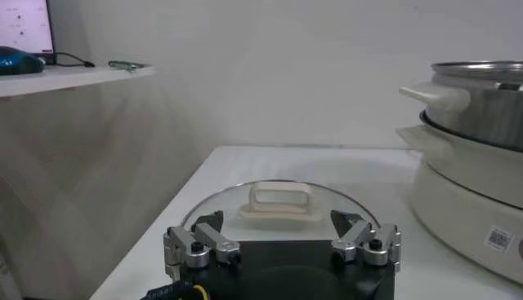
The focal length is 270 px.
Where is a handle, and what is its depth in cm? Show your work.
Pixel: (447, 98)
Opposite edges: (400, 89), (469, 103)
Span in pixels = sqrt((469 - 400)^2 + (103 - 89)^2) = 70 px
Physical span: about 8.1 cm
Depth = focal length * physical span / span in pixels = 270 * 8.1 / 70 = 31.2 cm
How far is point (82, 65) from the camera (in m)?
0.656
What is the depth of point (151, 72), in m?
0.566
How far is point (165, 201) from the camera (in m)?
0.808
